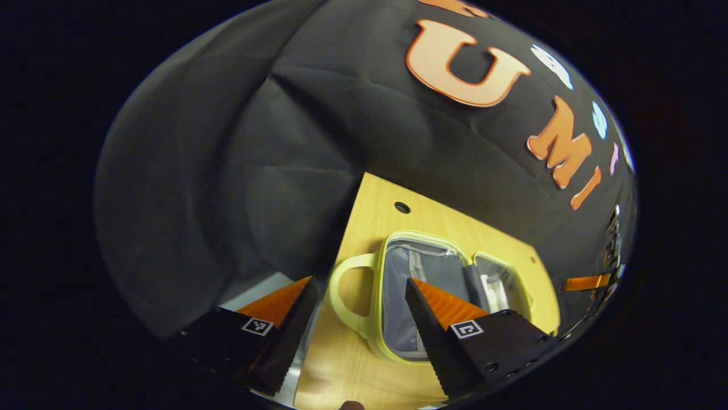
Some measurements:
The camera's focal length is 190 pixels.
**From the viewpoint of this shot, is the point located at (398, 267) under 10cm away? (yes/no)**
no

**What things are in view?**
A yellow-rimmed case with a loop handle, a wooden board, dark cloth, stuck-on letters and the gripper's two jaws.

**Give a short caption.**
Gripper reaching for a yellow-trimmed case

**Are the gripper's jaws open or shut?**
Open

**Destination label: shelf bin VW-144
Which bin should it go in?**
Bin VW-144

